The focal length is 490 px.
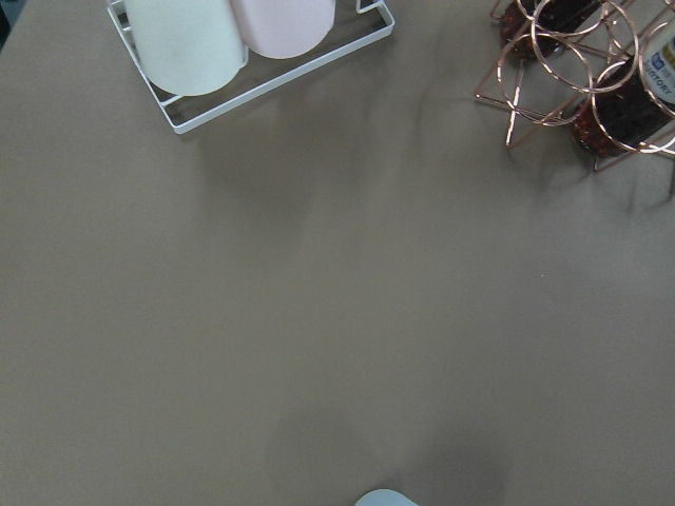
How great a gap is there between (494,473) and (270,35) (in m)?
0.382

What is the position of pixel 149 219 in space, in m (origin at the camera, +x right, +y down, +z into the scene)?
(-0.164, -0.031, 0.425)

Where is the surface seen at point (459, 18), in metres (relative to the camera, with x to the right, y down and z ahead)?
(0.118, -0.232, 0.478)

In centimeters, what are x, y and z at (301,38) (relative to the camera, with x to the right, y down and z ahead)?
(-2.6, -15.5, 35.0)

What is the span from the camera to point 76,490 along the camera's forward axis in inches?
15.10

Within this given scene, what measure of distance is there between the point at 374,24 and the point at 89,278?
34.8cm

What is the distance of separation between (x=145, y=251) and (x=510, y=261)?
320 mm

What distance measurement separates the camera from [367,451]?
15.81 inches

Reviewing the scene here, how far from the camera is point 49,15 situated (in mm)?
457

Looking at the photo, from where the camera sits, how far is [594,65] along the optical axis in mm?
477

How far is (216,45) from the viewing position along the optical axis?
1.131 ft

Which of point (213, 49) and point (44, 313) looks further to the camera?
point (44, 313)

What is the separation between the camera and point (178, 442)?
0.395 m

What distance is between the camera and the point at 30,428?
0.390m

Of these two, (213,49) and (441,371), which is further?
(441,371)

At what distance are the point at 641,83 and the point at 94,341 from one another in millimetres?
486

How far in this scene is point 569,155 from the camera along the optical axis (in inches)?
18.06

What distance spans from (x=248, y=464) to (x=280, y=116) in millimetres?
301

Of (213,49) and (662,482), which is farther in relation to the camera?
(662,482)

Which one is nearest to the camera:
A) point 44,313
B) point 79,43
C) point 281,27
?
point 281,27

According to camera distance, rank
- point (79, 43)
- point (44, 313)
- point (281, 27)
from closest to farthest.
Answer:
point (281, 27) < point (44, 313) < point (79, 43)

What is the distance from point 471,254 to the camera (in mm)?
437

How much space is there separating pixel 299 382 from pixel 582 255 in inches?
10.87
